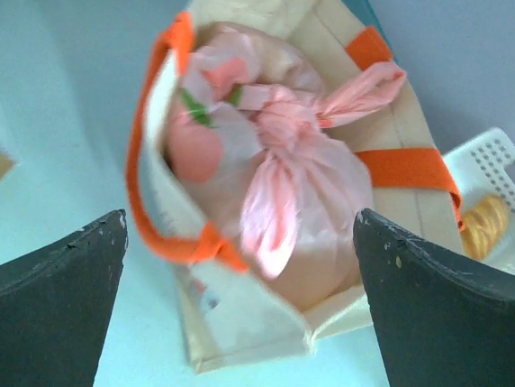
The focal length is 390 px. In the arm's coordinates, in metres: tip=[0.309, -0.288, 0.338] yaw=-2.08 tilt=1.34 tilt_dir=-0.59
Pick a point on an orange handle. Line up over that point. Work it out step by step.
Orange handle: pixel (185, 251)
Going straight down, the gripper lands at: (142, 310)
Offset right in the image ~ 0.001 m
Offset up in the image ~ 0.014 m
Image right, in the arm's axes = (cos(yaw), sin(yaw)) = (cos(-2.08), sin(-2.08)) = (-0.487, -0.873)
Image up, in the arm's axes = (-sin(yaw), cos(yaw)) = (0.873, -0.487)
Move = offset right * image right + offset up * image up = 0.001 * (-0.487, -0.873) + 0.014 * (0.873, -0.487) = (0.012, -0.008) m
Target = tip + move = (0.309, -0.288) + (0.012, -0.008) = (0.321, -0.296) m
Length of the move = sqrt(0.012**2 + (-0.008)**2) = 0.014 m
Lined up before moving (within 0.02 m)? 0.014 < 0.02, so yes
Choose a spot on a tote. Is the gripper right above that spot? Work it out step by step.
Tote: pixel (247, 327)
Going straight down, the gripper lands at: (142, 310)
Offset right in the image ~ 0.064 m
Offset up in the image ~ -0.026 m
Image right, in the arm's axes = (cos(yaw), sin(yaw)) = (cos(-2.08), sin(-2.08)) = (-0.487, -0.873)
Image up, in the arm's axes = (-sin(yaw), cos(yaw)) = (0.873, -0.487)
Move = offset right * image right + offset up * image up = 0.064 * (-0.487, -0.873) + (-0.026) * (0.873, -0.487) = (-0.054, -0.043) m
Target = tip + move = (0.309, -0.288) + (-0.054, -0.043) = (0.255, -0.331) m
Length of the move = sqrt((-0.054)**2 + (-0.043)**2) = 0.069 m
Lined up (within 0.02 m)? 0.069 >= 0.02, so no
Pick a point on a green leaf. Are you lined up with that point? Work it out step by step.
Green leaf: pixel (196, 109)
Going straight down, the gripper lands at: (142, 310)
Offset right in the image ~ 0.004 m
Offset up in the image ~ 0.127 m
Image right, in the arm's axes = (cos(yaw), sin(yaw)) = (cos(-2.08), sin(-2.08)) = (-0.487, -0.873)
Image up, in the arm's axes = (-sin(yaw), cos(yaw)) = (0.873, -0.487)
Move = offset right * image right + offset up * image up = 0.004 * (-0.487, -0.873) + 0.127 * (0.873, -0.487) = (0.109, -0.065) m
Target = tip + move = (0.309, -0.288) + (0.109, -0.065) = (0.418, -0.353) m
Length of the move = sqrt(0.109**2 + (-0.065)**2) = 0.127 m
Lined up (within 0.02 m)? 0.127 >= 0.02, so no
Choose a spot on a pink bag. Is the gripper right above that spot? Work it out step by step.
Pink bag: pixel (275, 179)
Going straight down, the gripper lands at: (142, 310)
Offset right in the image ~ 0.057 m
Offset up in the image ~ 0.065 m
Image right, in the arm's axes = (cos(yaw), sin(yaw)) = (cos(-2.08), sin(-2.08)) = (-0.487, -0.873)
Image up, in the arm's axes = (-sin(yaw), cos(yaw)) = (0.873, -0.487)
Move = offset right * image right + offset up * image up = 0.057 * (-0.487, -0.873) + 0.065 * (0.873, -0.487) = (0.029, -0.081) m
Target = tip + move = (0.309, -0.288) + (0.029, -0.081) = (0.338, -0.369) m
Length of the move = sqrt(0.029**2 + (-0.081)**2) = 0.086 m
Lined up (within 0.02 m)? 0.086 >= 0.02, so no
